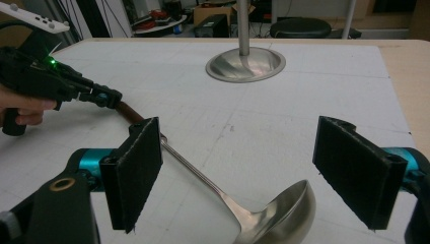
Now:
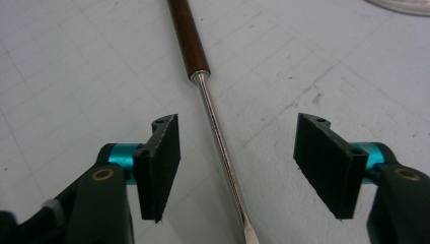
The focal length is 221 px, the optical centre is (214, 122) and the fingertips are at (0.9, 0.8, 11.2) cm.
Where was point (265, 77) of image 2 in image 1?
[199, 131]
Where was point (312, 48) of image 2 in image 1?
[218, 109]
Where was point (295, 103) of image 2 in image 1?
[221, 135]
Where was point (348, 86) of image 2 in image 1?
[244, 117]
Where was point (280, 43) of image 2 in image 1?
[200, 114]
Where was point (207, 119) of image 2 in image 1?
[175, 162]
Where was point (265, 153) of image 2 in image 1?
[217, 163]
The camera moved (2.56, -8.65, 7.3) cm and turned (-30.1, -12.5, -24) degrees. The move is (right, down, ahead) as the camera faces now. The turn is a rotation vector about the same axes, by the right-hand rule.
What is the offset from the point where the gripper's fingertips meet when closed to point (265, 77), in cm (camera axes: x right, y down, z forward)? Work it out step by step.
In image 1: (199, 131)
Lens distortion: small
Corrected for the turn = (199, 131) rotated by (30.1, 12.5, 24) degrees = (273, 11)
Shift in y = 11 - 77 = -66 px
Pixels from centre = 11 - 122 = -111 px
Depth = (focal length * move down - pixels from centre * move ahead) / shift = (221 * (-8.65) - (-111) * 7.3) / (-66) = (-1911.65 - (-810.3)) / (-66) = -1101.35 / (-66) = 16.7 cm
Right of the camera = (x - centre x) * depth / focal length = (265 - 214) * 16.7 / 221 = 3.9 cm
Down from the camera = (y - centre y) * depth / focal length = (77 - 122) * 16.7 / 221 = -3.4 cm
Offset = (right, down, depth) - fingertips = (3.9, -3.4, 16.7) - (0.9, 0.8, 11.2) = (3.0, -4.2, 5.5) cm
Is that point where the fingertips would close? no
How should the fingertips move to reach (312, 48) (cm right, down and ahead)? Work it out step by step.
In image 1: (218, 109)
Lens distortion: small
Corrected for the turn = (218, 109) rotated by (30.1, 12.5, 24) degrees = (307, -8)
Shift in y = -8 - 48 = -56 px
Pixels from centre = -8 - 122 = -130 px
Depth = (focal length * move down - pixels from centre * move ahead) / shift = (221 * (-8.65) - (-130) * 7.3) / (-56) = (-1911.65 - (-949)) / (-56) = -962.65 / (-56) = 17.2 cm
Right of the camera = (x - centre x) * depth / focal length = (312 - 214) * 17.2 / 221 = 7.6 cm
Down from the camera = (y - centre y) * depth / focal length = (48 - 122) * 17.2 / 221 = -5.8 cm
Offset = (right, down, depth) - fingertips = (7.6, -5.8, 17.2) - (0.9, 0.8, 11.2) = (6.7, -6.6, 6.0) cm
Is that point where the fingertips would close? no
